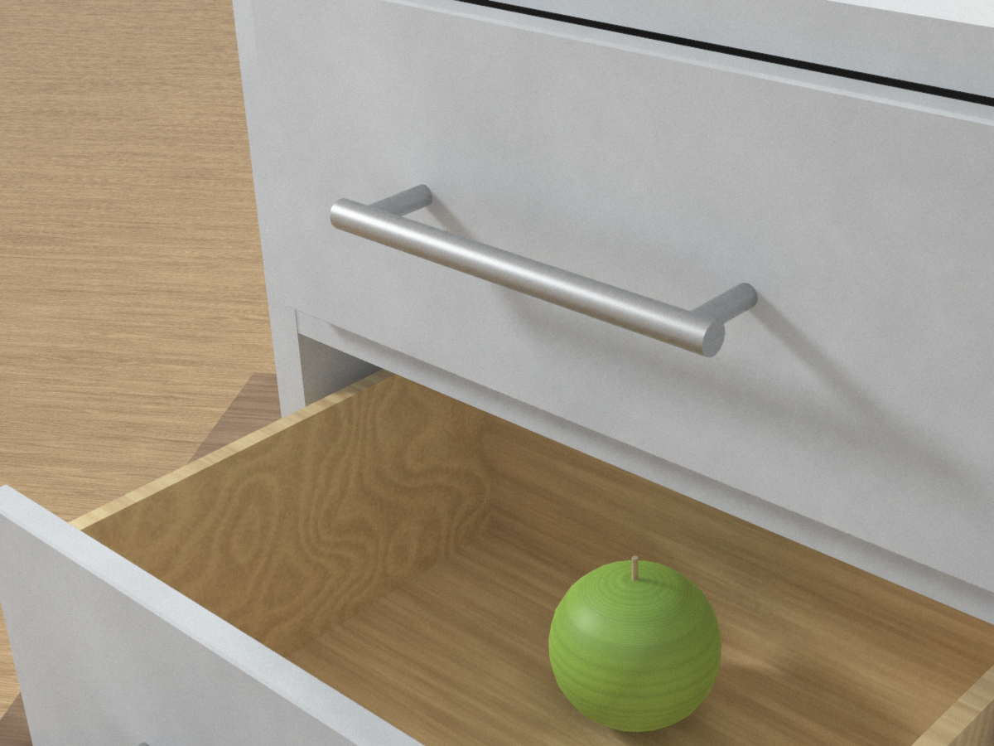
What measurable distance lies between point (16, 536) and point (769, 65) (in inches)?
11.83

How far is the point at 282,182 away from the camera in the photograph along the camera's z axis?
60.9 centimetres

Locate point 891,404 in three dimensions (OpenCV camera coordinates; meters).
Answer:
(0.112, 0.009, 0.445)

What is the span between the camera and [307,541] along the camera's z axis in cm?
67.4

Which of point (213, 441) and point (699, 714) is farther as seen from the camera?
point (213, 441)

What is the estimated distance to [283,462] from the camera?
0.650 meters

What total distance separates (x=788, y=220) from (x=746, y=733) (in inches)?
10.32

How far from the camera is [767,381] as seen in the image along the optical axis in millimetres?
474

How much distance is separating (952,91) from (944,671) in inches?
9.68

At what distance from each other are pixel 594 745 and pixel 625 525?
11.0 centimetres

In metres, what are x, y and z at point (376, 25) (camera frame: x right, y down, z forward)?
(-0.041, -0.119, 0.538)

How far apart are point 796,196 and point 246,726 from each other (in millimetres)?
226

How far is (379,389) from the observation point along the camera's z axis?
2.230ft

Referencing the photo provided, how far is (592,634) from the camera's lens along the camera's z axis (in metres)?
0.604

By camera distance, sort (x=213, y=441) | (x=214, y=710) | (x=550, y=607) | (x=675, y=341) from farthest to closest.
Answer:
1. (x=213, y=441)
2. (x=550, y=607)
3. (x=214, y=710)
4. (x=675, y=341)

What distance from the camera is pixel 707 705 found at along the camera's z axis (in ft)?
2.117

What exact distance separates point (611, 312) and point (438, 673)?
0.264 metres

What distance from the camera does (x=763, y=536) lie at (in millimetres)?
642

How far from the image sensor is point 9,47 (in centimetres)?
490.0

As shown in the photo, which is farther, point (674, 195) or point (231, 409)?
point (231, 409)

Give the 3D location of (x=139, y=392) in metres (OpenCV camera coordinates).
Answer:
(-0.634, 0.035, 2.785)

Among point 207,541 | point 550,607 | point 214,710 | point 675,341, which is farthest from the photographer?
point 550,607
